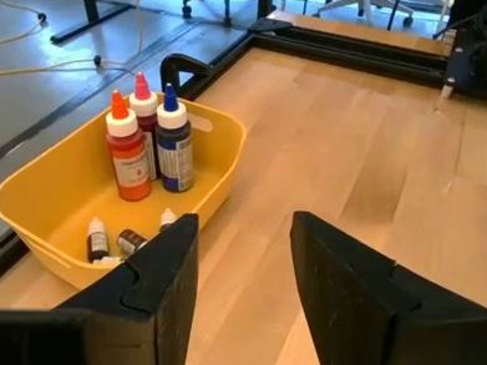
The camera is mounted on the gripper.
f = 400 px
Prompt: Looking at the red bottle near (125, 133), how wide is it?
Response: The red bottle near (125, 133): about 3.3 cm.

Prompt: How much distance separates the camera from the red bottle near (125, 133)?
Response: Roughly 37.1 cm from the viewpoint.

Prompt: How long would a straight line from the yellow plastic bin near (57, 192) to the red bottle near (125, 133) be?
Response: Just about 8.7 cm.

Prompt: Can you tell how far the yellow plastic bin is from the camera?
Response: Somewhere near 38.2 cm.

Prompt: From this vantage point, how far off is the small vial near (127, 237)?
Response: Somewhere near 36.4 cm.

